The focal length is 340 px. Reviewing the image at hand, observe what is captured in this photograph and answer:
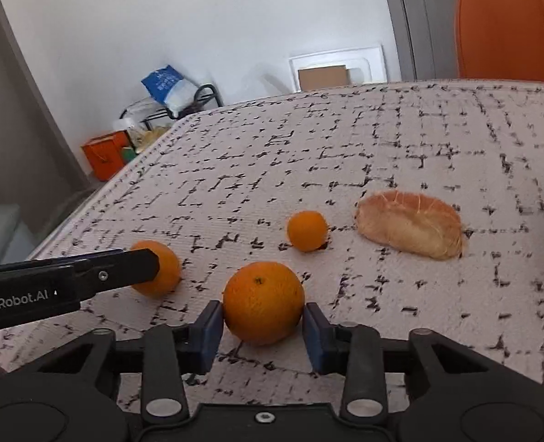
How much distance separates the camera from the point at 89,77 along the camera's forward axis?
200.9 centimetres

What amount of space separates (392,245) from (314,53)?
1559 millimetres

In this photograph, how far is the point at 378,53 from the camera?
54.76 inches

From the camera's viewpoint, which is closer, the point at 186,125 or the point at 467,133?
the point at 467,133

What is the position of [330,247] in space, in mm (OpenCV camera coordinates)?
(35, 16, 207)

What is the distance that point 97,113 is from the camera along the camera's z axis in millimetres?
2197

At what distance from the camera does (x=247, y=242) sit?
23.0 cm

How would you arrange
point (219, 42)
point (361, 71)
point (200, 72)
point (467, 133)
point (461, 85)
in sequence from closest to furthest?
1. point (467, 133)
2. point (461, 85)
3. point (361, 71)
4. point (219, 42)
5. point (200, 72)

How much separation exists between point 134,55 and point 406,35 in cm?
155.7

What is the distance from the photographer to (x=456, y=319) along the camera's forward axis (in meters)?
0.14

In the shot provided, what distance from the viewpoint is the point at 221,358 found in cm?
16.6

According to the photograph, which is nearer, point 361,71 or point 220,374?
point 220,374

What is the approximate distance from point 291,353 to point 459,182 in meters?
0.16

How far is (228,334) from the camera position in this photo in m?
0.18

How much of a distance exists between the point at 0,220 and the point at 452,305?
166.1 cm

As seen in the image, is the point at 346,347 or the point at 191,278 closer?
the point at 346,347

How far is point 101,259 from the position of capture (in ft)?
0.49

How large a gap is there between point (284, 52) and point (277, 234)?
5.217ft

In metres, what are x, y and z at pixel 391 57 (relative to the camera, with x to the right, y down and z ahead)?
(0.556, -0.757, 1.394)

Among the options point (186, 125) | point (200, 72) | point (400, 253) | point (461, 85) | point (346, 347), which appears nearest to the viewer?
point (346, 347)

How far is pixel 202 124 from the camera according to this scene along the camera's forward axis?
46.7cm

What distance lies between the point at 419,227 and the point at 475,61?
1.573 ft

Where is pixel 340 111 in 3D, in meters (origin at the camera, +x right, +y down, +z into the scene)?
(0.076, -0.121, 0.362)
